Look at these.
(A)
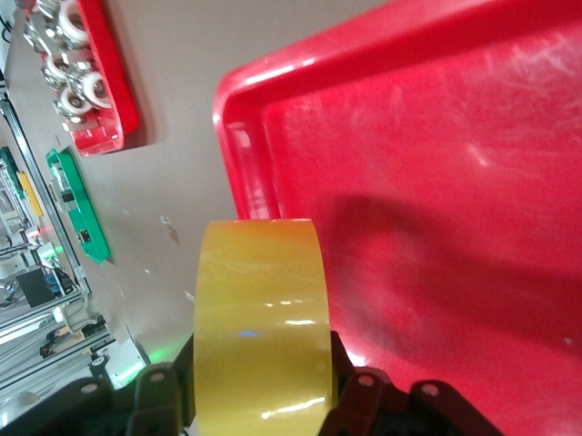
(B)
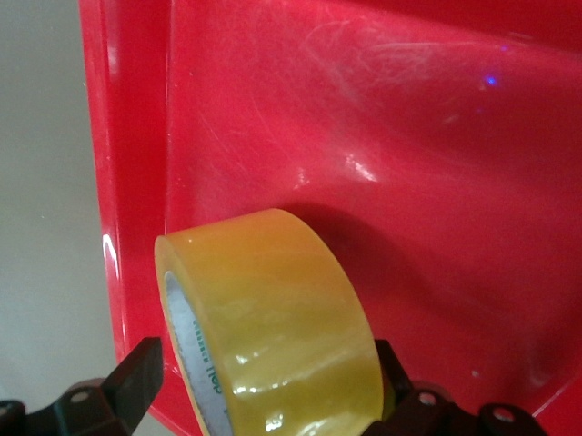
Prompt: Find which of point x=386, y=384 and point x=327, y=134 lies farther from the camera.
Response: point x=327, y=134

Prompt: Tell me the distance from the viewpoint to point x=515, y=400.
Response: 15.7 centimeters

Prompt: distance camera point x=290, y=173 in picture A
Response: 26.2 centimeters

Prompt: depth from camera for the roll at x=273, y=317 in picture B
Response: 11.5 centimeters

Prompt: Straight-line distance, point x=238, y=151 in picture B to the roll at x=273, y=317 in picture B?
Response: 9.1 centimeters

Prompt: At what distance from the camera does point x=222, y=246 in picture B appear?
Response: 12.9 centimeters

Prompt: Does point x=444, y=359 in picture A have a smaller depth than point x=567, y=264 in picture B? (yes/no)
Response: no

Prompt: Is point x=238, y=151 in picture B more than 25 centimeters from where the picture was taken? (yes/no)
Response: no

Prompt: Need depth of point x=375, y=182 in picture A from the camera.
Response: 20.7 centimeters

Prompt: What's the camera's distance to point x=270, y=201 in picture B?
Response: 17.8 centimeters

